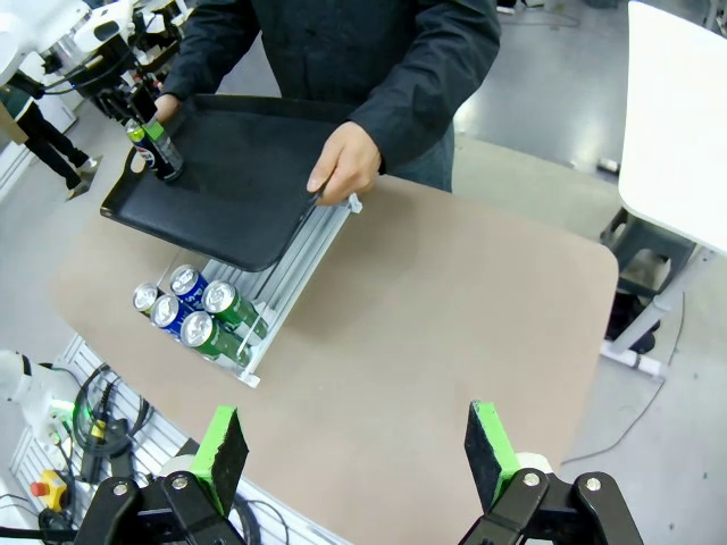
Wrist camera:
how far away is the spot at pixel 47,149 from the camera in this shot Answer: The depth of the spot at pixel 47,149 is 2093mm.
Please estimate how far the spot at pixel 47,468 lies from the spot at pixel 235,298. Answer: The 3D distance between the spot at pixel 47,468 and the spot at pixel 235,298 comes to 681mm.
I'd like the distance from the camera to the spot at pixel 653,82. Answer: In this image, the depth of the spot at pixel 653,82 is roughly 670mm.
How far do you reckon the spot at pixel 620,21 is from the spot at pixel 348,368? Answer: The vector from the spot at pixel 620,21 to the spot at pixel 348,368 has a length of 3037mm.
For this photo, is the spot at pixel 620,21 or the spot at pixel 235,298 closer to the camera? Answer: Between the spot at pixel 620,21 and the spot at pixel 235,298, the lens is nearest to the spot at pixel 235,298.
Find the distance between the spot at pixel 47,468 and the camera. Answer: From the viewpoint of this photo, the spot at pixel 47,468 is 682mm away.
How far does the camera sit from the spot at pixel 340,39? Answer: The camera sees the spot at pixel 340,39 at a depth of 586mm.
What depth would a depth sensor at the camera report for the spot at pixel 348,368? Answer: The camera sees the spot at pixel 348,368 at a depth of 641mm.
